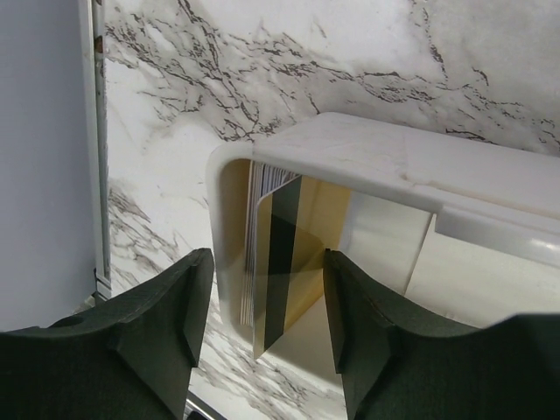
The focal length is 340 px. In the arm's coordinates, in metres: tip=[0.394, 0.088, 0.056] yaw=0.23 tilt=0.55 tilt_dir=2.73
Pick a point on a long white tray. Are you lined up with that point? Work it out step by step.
Long white tray: pixel (367, 157)
Where the gripper would land: (267, 257)
Offset right in the image: about 0.040 m
Offset up in the image: about 0.060 m
Image right, in the arm's axes = (cos(yaw), sin(yaw)) = (cos(0.23), sin(0.23)) = (0.974, 0.228)
Image up, in the arm's axes = (-sin(yaw), cos(yaw)) = (-0.228, 0.974)
Move = offset right * image right + offset up * image up = 0.040 * (0.974, 0.228) + 0.060 * (-0.228, 0.974) = (0.025, 0.068) m
Target = tip + move = (0.394, 0.088) + (0.025, 0.068) = (0.419, 0.156) m
Length of the move = sqrt(0.025^2 + 0.068^2) = 0.072 m
Lined up (within 0.02 m)? 0.072 >= 0.02, so no
